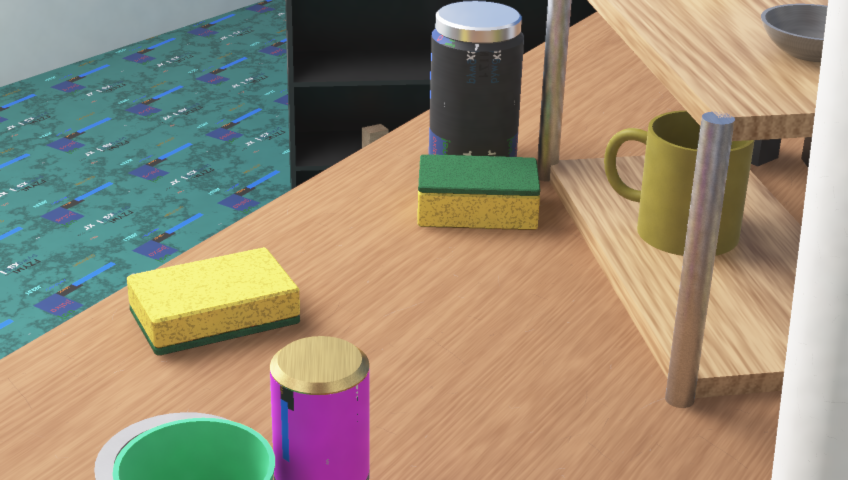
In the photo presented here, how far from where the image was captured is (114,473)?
689mm

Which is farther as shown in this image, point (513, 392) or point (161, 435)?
point (513, 392)

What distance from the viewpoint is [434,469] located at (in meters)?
0.84

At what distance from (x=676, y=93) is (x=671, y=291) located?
0.620ft

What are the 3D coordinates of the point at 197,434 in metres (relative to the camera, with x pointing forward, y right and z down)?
(0.733, -0.125, 0.107)

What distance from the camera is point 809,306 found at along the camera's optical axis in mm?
461

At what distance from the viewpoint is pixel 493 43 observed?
3.781 feet

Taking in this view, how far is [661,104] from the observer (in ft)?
4.55

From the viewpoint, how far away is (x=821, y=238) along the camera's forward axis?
0.45 m

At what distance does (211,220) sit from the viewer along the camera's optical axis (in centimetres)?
255.8

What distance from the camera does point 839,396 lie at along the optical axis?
1.508 feet

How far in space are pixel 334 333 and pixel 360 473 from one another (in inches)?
10.35

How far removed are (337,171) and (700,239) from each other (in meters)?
0.46

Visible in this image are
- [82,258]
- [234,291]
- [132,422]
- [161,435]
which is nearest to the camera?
[161,435]

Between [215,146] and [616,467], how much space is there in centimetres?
211.9

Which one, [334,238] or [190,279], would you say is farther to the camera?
[334,238]

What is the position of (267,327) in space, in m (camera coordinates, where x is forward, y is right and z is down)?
(0.980, -0.115, 0.064)
